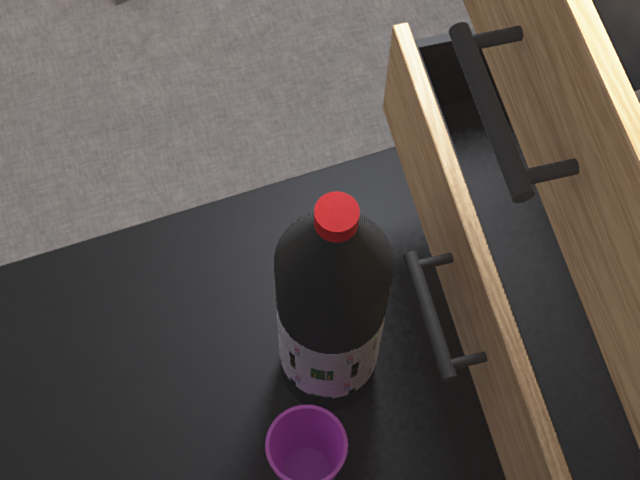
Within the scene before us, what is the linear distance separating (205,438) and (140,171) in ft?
3.849

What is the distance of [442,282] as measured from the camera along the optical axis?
0.812m

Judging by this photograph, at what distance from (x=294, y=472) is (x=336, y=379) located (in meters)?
0.110

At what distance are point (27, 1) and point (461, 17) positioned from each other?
0.941 m

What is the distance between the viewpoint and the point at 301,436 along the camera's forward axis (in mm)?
886

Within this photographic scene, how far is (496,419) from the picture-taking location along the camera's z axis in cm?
73.9

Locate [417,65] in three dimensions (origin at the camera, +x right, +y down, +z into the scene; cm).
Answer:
(7.4, -13.2, 77.0)

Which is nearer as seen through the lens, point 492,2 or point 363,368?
point 492,2

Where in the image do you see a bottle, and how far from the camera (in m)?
(331,302), 0.712 m

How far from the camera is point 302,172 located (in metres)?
2.021

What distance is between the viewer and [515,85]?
21.38 inches

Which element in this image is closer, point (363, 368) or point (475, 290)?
point (475, 290)

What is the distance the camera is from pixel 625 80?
1.432ft

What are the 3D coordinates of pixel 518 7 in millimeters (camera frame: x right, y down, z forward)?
(101, -118, 513)

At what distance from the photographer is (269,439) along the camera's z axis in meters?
0.822

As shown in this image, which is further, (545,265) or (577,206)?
(545,265)

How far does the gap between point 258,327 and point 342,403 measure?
0.371 ft

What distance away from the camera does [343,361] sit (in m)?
0.809
